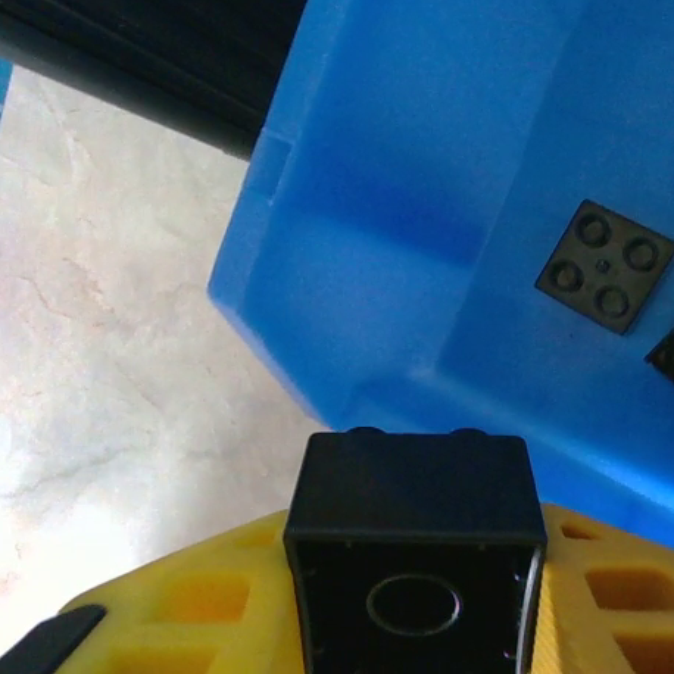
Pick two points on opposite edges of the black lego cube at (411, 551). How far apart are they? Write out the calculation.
Actual size ≈ 3.1 cm
Edges: (286, 551), (545, 551)
Size in the image = 545 - 286 = 259 px
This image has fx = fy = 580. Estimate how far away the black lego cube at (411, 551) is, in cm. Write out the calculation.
Depth = focal length · actual size / size in the image = 580 · 3.1 / 259 = 6.9 cm
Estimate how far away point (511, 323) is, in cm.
20.7
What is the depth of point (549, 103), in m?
0.202
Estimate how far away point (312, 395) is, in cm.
15.8
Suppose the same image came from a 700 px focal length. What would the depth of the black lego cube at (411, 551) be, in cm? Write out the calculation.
Depth = focal length · actual size / size in the image = 700 · 3.1 / 259 = 8.4 cm
